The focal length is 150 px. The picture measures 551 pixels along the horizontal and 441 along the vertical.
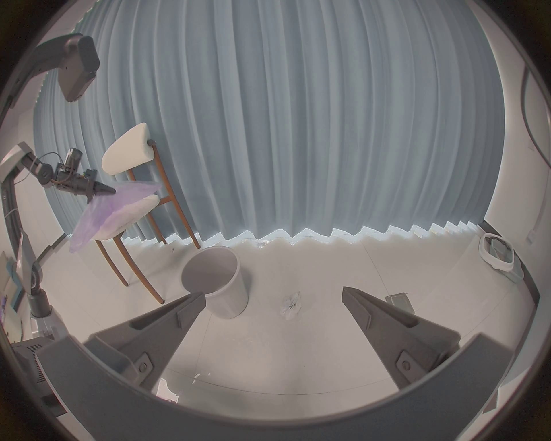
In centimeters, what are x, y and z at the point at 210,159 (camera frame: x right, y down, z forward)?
(-32.2, -30.8, 68.1)

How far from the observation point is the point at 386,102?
473mm

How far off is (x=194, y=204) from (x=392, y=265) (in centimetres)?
117.0

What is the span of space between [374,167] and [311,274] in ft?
2.06

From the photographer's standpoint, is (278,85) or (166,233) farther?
(166,233)

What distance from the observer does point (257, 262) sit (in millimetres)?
796

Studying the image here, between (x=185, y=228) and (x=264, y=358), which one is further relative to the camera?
(x=185, y=228)

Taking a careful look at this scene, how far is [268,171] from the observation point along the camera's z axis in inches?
29.23

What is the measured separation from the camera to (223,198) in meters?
0.80

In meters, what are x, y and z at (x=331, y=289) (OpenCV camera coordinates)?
(0.254, 0.310, 0.614)

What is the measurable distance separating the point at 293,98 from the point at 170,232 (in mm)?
1153

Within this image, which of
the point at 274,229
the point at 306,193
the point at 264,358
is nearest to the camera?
the point at 264,358

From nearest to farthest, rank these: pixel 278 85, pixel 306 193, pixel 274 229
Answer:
pixel 278 85
pixel 306 193
pixel 274 229

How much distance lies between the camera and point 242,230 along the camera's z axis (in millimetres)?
967

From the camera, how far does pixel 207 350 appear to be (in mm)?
405

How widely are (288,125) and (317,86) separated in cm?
21.2

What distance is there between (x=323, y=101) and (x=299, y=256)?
76.5cm

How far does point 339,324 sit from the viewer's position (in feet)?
1.56

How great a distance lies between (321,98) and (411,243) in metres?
1.00

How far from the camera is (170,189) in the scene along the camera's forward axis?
0.69 metres

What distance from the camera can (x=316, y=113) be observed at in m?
0.55

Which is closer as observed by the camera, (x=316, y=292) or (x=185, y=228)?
(x=316, y=292)

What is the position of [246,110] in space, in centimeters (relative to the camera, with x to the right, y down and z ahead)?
(-12.8, -48.8, 56.7)
